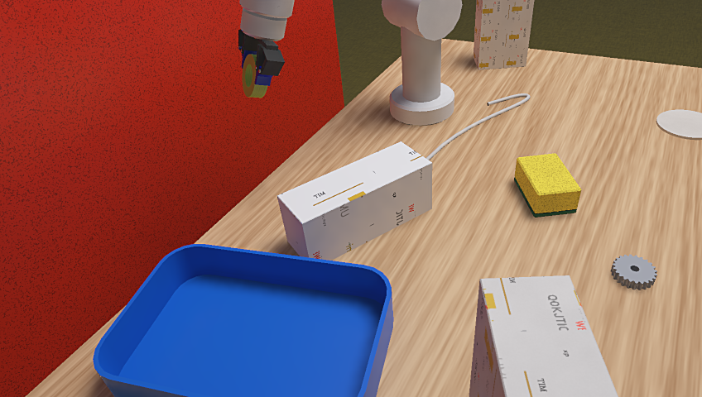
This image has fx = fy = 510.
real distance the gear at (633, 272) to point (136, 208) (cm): 78.9
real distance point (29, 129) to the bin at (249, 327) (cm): 44.3
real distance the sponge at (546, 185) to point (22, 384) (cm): 85.2
